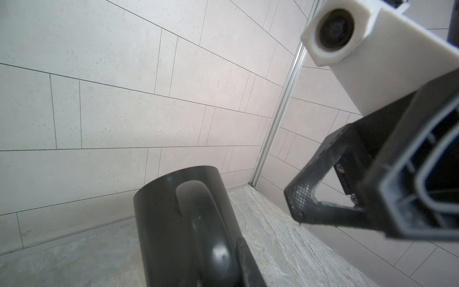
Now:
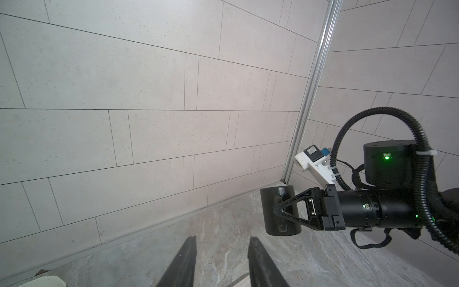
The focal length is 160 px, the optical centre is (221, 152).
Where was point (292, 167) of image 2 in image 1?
[260, 171]
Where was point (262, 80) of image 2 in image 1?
[241, 79]
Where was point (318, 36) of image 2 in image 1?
[295, 50]
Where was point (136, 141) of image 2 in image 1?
[88, 121]
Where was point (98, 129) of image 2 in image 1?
[32, 96]
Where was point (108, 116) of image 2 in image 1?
[48, 82]
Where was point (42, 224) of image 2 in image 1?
out of view
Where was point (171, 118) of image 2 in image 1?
[137, 100]
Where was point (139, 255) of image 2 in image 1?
[78, 261]
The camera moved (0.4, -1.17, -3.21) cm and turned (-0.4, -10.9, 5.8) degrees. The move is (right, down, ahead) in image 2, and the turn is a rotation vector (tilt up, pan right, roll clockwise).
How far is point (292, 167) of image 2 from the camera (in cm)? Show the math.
In image 1: (260, 171)
Lens distortion: small
With the camera's turn undone = (260, 171) rotated by (0.4, 10.9, -5.8) degrees = (296, 165)
Shift in x = 296 − 292 = 4 px, too small to triangulate
Estimated depth ≈ 82.3 cm
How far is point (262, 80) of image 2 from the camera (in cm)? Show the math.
In image 1: (241, 79)
Lens distortion: small, but non-square pixels can throw off triangulation
Estimated depth ≈ 56.1 cm
